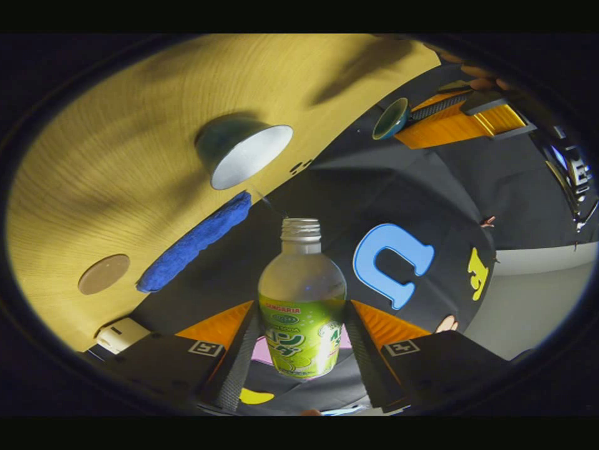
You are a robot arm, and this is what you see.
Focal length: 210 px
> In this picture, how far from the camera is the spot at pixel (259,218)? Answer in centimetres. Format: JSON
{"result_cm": 55.0}
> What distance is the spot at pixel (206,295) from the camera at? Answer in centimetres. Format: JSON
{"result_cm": 46.6}
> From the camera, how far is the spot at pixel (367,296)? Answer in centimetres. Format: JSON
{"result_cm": 56.0}
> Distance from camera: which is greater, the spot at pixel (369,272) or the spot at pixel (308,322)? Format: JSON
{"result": "spot at pixel (369,272)"}
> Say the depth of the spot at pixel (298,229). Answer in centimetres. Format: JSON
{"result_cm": 12.5}
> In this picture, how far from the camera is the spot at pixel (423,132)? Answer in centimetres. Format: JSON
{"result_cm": 9.4}
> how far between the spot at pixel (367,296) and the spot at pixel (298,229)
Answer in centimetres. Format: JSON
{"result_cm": 54.5}
